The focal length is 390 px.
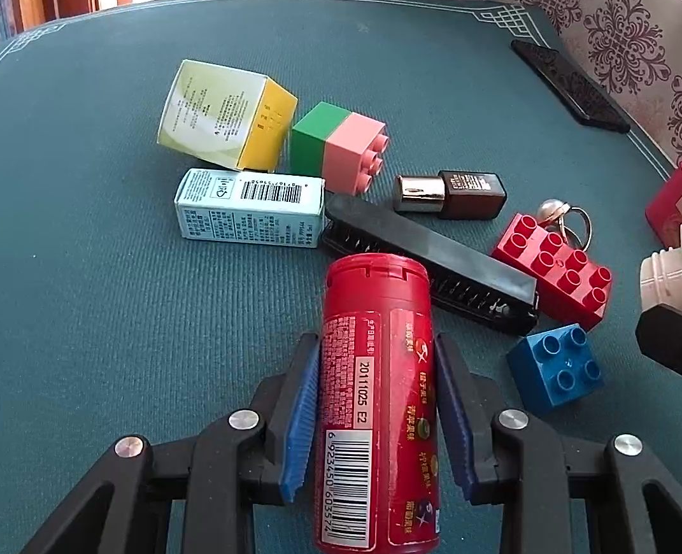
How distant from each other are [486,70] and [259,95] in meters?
0.270

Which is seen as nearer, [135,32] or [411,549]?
[411,549]

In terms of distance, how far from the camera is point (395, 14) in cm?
37.8

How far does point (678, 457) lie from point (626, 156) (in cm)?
26.6

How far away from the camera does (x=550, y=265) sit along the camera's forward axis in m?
0.160

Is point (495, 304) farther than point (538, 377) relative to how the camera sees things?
Yes

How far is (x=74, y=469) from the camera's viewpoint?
11.1cm

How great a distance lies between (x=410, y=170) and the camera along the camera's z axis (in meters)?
0.219

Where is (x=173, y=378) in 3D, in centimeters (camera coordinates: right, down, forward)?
(-6.5, 4.0, 13.9)

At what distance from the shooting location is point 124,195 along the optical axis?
187 mm

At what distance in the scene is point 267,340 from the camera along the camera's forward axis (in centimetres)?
15.3

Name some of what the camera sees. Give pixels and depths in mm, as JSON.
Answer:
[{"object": "red canister", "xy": [376, 405], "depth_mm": 99}]

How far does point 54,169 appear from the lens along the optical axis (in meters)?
0.192

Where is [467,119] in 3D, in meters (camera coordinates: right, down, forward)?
(0.093, -0.116, 0.261)

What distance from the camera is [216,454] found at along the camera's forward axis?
71mm

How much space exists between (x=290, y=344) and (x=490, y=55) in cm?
37.0

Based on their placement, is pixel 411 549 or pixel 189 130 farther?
pixel 189 130

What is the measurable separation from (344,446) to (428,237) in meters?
0.092
